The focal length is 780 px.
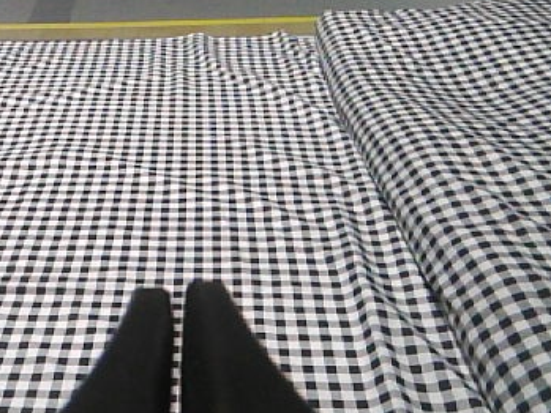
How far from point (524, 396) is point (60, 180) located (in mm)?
613

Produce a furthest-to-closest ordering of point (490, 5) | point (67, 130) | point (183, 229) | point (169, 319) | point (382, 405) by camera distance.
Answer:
point (490, 5) > point (67, 130) > point (183, 229) > point (382, 405) > point (169, 319)

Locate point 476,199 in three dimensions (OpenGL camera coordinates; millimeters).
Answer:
(209, 9, -862)

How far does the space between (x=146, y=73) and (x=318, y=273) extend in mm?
605

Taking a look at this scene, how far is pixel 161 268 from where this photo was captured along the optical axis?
2.811 feet

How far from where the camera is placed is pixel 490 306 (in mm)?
733

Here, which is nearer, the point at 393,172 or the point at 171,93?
the point at 393,172

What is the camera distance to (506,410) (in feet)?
2.199

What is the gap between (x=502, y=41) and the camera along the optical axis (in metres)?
1.234

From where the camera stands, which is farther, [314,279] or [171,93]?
[171,93]

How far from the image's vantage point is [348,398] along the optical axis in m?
0.715

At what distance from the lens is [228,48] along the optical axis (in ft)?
4.685

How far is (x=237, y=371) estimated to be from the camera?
9.1 cm

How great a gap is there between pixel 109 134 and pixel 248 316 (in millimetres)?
438

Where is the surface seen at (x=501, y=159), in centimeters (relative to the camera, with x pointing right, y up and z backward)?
(25.4, 5.5, -93.1)

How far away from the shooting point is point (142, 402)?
0.083 metres

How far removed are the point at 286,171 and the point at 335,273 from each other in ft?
0.727

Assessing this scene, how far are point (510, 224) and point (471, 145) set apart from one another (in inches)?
6.70

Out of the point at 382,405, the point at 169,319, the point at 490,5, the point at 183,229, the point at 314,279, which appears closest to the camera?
the point at 169,319

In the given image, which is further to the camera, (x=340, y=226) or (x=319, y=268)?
(x=340, y=226)

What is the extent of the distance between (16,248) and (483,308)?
0.498 metres

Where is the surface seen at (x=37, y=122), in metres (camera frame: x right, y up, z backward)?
(-0.361, 0.127, -1.148)

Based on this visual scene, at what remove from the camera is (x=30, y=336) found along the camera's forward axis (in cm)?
75.6
